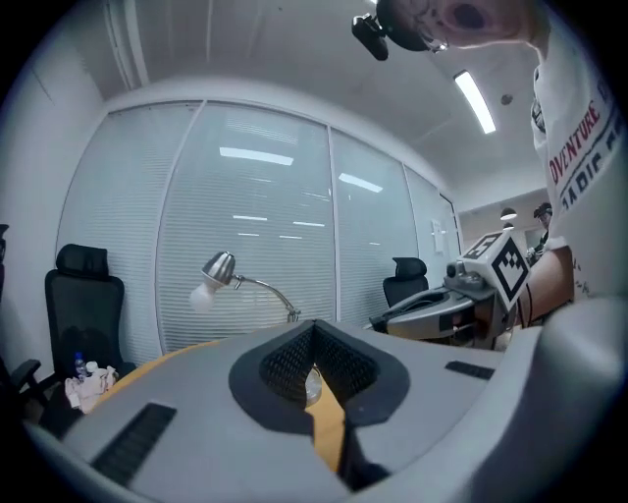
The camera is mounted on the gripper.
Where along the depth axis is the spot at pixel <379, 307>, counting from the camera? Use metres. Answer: roughly 1.093 m
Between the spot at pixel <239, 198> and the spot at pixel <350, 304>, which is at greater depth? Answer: the spot at pixel <350, 304>
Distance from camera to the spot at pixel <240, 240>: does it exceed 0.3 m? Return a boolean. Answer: true
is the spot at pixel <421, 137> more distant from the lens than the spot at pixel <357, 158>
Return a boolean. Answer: true
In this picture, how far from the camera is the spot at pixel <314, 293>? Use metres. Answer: roughly 0.897 m
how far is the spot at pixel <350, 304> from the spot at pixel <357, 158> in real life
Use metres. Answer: roughly 1.266 m
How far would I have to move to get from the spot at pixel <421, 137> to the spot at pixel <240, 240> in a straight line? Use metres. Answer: roughly 2.947 m
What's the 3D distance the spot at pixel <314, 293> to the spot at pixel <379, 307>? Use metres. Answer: roughly 0.595 m
